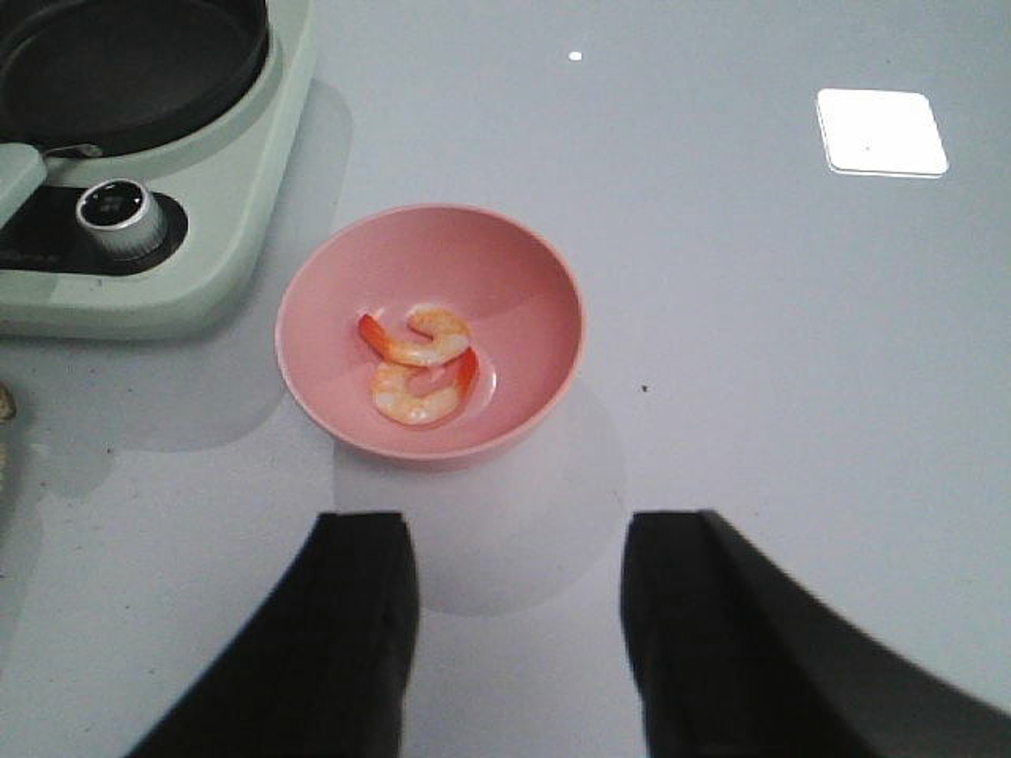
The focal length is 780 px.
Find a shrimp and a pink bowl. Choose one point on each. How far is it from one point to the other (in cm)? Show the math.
Shrimp: at (436, 322), depth ≈ 38.4 cm
Pink bowl: at (465, 259), depth ≈ 38.3 cm
Difference in the image plane ≈ 3.4 cm
Depth difference = 38.4 − 38.3 = 0.1 cm
Straight-line distance = √(difference in the image plane² + depth difference²) = √(3.4² + 0.1²) = 3.4 cm
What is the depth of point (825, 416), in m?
0.381
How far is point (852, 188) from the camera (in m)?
0.463
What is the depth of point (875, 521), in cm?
35.2
